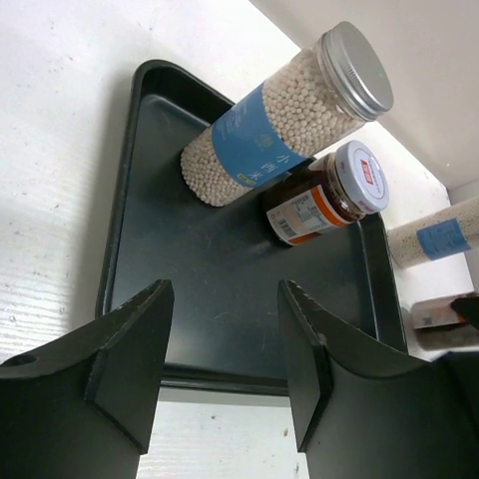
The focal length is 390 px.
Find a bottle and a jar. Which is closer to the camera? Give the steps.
Bottle: at (273, 130), depth ~ 24.4 cm
Jar: at (323, 205), depth ~ 31.4 cm
Comparison: 24.4 < 31.4
Closer: bottle
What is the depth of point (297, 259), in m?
0.373
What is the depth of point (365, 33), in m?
0.548
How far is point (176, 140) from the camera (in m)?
0.313
